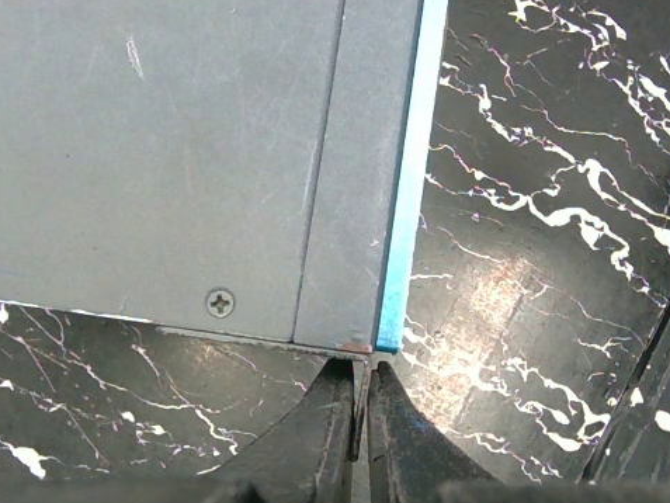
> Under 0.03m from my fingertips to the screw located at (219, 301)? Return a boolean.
false
